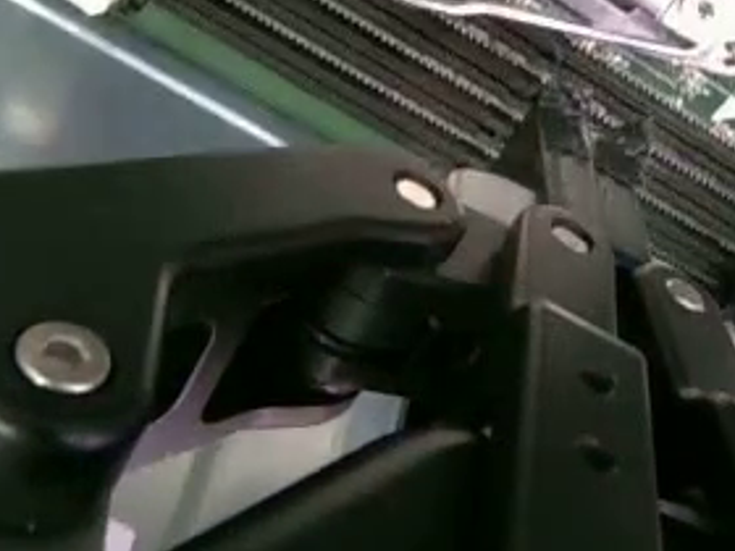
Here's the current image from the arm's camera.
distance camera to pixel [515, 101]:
202 millimetres
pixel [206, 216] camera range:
94 millimetres
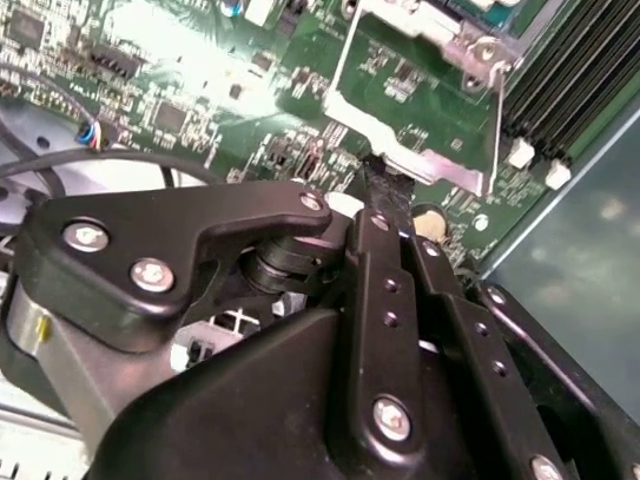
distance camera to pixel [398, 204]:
144 millimetres
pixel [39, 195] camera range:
233 millimetres
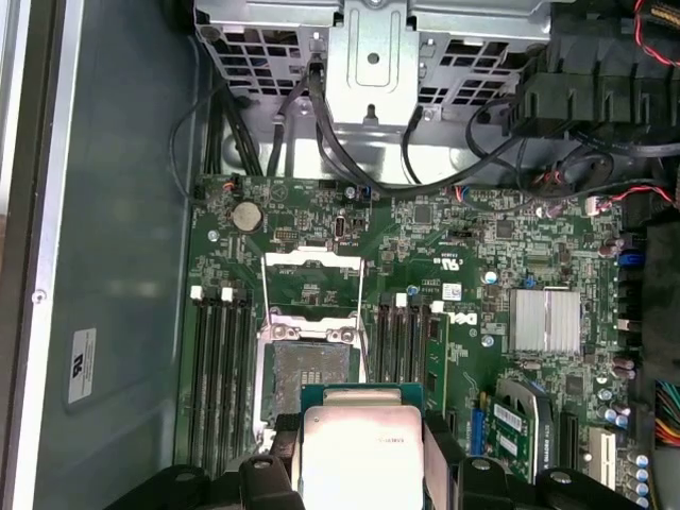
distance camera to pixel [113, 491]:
215 millimetres
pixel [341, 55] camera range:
221 millimetres
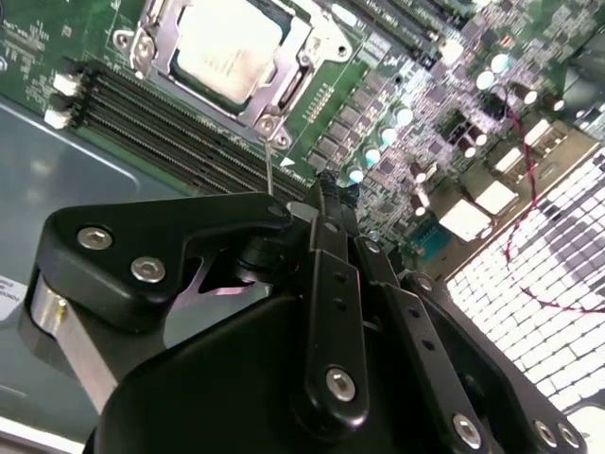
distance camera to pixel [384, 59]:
184 millimetres
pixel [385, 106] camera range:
196 millimetres
